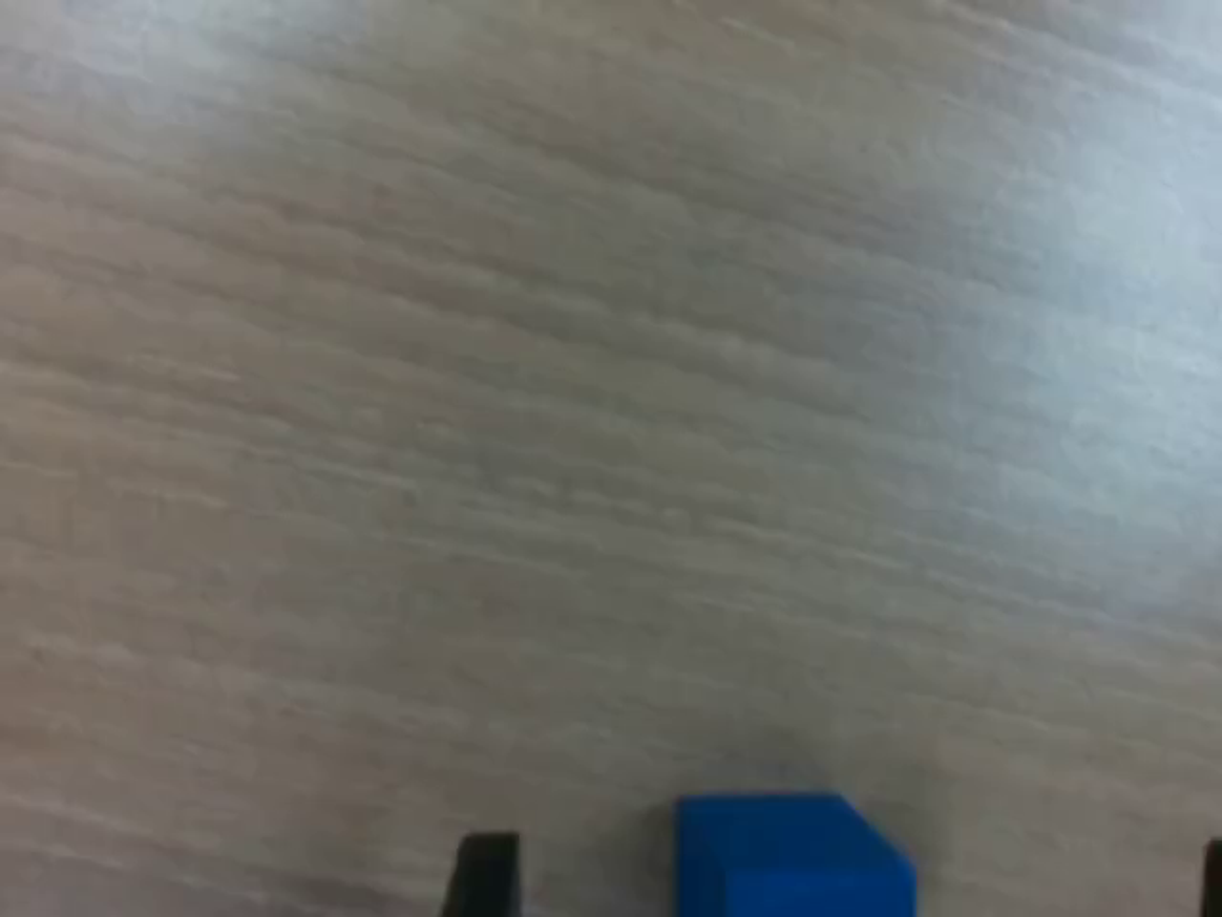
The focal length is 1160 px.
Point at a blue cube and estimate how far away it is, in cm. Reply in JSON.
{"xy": [799, 854], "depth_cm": 15.2}
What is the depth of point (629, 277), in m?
0.16
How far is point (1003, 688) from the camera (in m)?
0.18
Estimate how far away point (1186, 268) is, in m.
0.18
